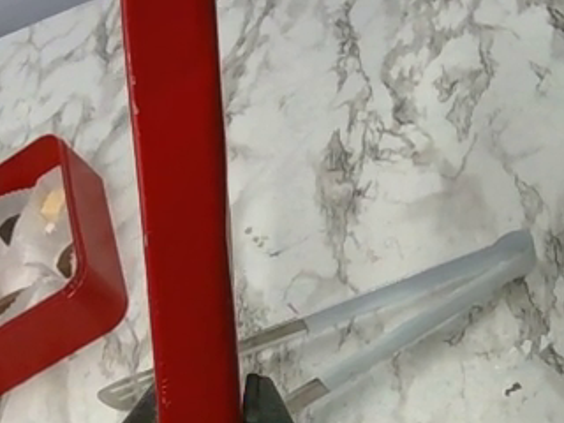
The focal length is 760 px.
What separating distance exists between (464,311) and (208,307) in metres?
0.371

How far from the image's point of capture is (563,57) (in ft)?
1.748

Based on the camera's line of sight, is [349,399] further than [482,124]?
No

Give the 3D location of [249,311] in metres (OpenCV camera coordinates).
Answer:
(-0.023, 0.069, 0.525)

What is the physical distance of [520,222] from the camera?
0.473m

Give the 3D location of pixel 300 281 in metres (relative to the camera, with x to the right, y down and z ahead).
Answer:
(0.012, 0.048, 0.521)

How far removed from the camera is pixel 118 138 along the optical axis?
709mm

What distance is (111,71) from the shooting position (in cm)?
77.9

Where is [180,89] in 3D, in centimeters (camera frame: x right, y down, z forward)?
(-1.3, -1.5, 10.0)

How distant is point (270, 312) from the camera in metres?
0.516

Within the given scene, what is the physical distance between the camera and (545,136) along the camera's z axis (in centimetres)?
50.2

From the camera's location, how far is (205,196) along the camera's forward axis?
0.102 m

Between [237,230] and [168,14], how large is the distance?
0.478 meters

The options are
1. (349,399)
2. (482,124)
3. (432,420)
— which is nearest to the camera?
(432,420)

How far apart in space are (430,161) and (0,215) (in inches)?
15.26

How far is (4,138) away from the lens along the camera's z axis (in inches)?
31.56

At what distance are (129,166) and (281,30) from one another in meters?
0.178

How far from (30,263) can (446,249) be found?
347 millimetres

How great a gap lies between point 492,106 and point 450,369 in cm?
19.4

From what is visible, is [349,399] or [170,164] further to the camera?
[349,399]

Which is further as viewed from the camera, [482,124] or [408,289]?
[482,124]

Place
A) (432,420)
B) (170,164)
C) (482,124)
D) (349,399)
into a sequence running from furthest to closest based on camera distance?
(482,124) → (349,399) → (432,420) → (170,164)

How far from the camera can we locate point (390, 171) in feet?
1.777
